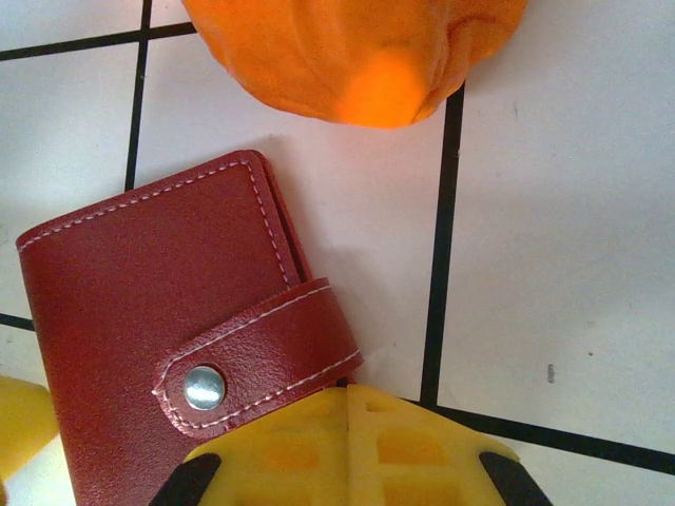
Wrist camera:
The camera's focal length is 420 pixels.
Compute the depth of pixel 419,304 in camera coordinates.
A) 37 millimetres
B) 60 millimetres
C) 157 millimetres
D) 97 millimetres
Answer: D)
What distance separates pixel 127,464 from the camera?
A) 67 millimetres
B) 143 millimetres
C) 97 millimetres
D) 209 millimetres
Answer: C)
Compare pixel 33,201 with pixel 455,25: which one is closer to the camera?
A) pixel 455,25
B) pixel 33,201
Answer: A)
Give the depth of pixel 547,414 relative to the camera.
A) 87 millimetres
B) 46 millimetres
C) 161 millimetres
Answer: A)
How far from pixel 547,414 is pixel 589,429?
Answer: 8 millimetres
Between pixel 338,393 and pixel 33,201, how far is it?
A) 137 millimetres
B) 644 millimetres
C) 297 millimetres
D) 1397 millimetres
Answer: A)
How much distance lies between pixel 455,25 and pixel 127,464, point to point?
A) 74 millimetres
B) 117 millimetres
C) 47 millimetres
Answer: B)
